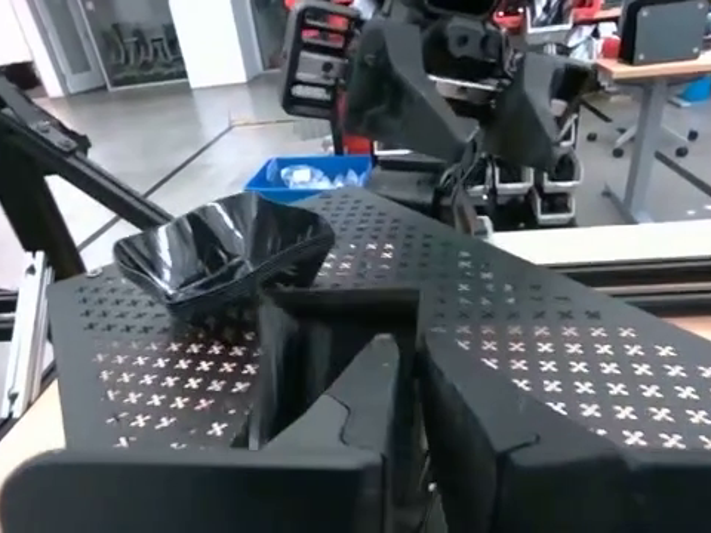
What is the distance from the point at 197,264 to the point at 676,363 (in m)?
0.228

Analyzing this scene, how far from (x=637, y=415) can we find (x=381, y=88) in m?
0.185

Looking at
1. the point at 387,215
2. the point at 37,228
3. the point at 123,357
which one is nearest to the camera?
the point at 123,357

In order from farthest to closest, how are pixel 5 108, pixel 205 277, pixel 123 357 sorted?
pixel 5 108
pixel 205 277
pixel 123 357

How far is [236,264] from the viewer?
0.268 meters

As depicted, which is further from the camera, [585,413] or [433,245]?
[433,245]

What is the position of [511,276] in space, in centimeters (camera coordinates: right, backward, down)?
(8.2, -25.0, 0.5)

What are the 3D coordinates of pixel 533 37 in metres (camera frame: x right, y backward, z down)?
(0.636, -1.693, -0.816)

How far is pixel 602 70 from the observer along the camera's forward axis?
1.780 metres

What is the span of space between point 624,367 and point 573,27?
6.168ft

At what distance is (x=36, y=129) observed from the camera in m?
0.405

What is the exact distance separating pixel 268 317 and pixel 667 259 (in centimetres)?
48.9

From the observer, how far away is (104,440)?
0.184 metres

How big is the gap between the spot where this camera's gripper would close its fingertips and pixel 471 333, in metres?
0.113

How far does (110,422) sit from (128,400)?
0.012m

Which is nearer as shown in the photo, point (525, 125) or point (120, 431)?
point (120, 431)

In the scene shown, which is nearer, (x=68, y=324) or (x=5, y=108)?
(x=68, y=324)

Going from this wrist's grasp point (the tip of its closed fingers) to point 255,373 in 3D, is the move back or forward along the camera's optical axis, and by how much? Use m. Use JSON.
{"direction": "forward", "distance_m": 0.100}

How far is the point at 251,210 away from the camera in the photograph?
279 millimetres

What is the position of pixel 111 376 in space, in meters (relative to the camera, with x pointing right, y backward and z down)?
(-0.111, -0.216, 0.050)

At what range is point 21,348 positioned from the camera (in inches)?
16.98

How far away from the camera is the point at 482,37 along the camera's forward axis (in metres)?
0.263

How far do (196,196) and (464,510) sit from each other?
2.894 m

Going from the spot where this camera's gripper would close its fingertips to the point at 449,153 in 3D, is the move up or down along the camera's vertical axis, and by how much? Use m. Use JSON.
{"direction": "up", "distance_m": 0.069}

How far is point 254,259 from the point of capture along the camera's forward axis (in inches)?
10.64

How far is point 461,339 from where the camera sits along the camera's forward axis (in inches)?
8.32

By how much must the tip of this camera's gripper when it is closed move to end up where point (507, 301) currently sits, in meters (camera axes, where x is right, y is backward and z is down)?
(0.063, -0.123, -0.002)
